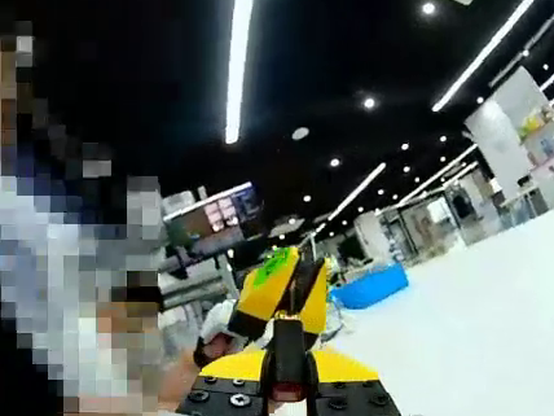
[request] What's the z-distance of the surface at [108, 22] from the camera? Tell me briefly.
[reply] Roughly 1.59 metres.
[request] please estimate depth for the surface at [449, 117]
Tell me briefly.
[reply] 4.42 metres, roughly.
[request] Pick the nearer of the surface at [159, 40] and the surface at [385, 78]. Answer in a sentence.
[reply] The closer one is the surface at [159, 40].
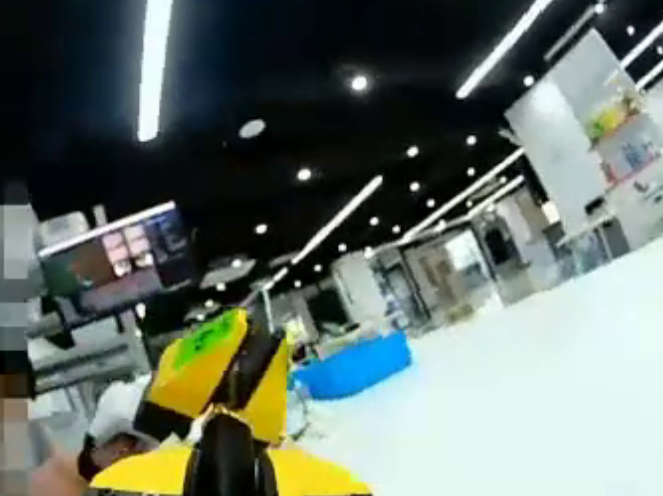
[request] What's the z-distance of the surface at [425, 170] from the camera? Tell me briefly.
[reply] Roughly 5.79 metres.
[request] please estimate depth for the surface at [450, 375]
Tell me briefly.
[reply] 0.71 metres, roughly.
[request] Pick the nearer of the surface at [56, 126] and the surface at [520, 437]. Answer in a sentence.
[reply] The closer one is the surface at [520, 437].
